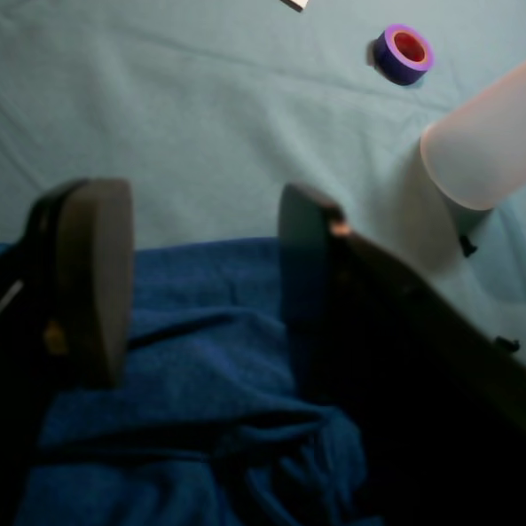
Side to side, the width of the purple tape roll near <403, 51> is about 0.047 meters.
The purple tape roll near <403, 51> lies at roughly 0.418 meters from the camera.
